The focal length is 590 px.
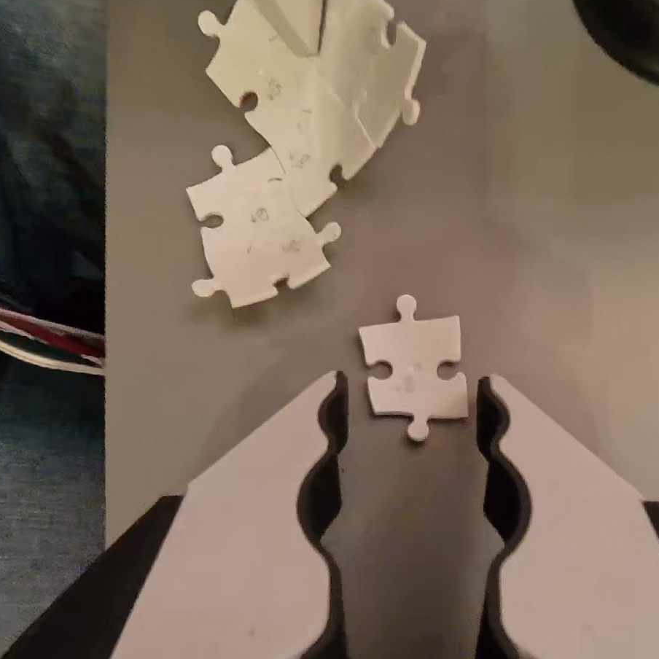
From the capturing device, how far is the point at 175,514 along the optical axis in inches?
3.55

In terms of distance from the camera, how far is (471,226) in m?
0.175

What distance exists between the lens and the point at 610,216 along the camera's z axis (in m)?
0.168

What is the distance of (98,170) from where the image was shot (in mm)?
299

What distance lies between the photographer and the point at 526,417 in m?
0.108

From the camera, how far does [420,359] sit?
160mm

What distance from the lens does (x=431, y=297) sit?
169mm

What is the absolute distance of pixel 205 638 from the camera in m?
0.068

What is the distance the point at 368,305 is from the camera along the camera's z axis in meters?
0.171
